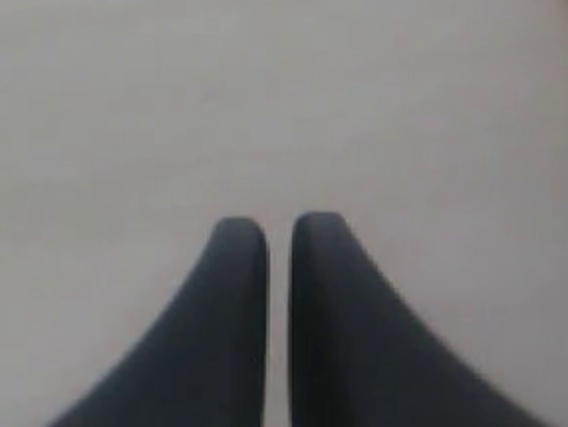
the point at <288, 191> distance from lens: 0.454 m
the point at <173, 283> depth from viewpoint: 0.421 m
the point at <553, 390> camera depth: 0.346 m
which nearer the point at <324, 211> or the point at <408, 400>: The point at <408, 400>
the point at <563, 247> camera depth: 0.396 m
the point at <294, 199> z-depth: 0.450 m
